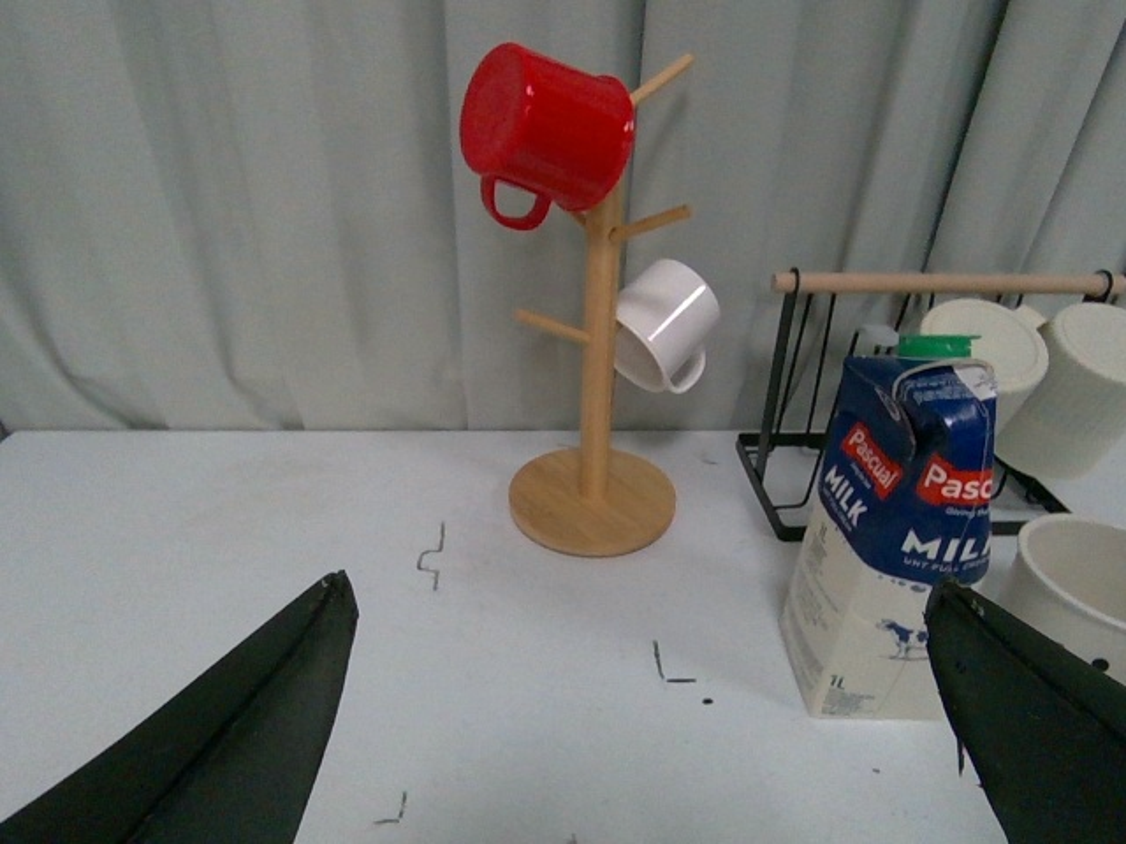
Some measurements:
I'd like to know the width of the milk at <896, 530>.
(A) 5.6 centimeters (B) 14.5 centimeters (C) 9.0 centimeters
C
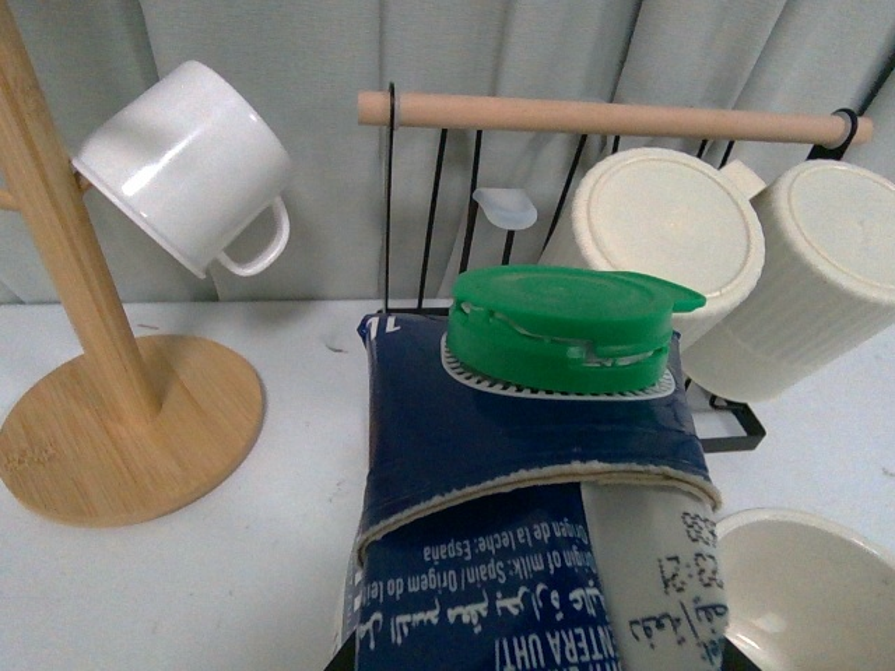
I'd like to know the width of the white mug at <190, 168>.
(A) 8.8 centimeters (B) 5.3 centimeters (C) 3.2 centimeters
A
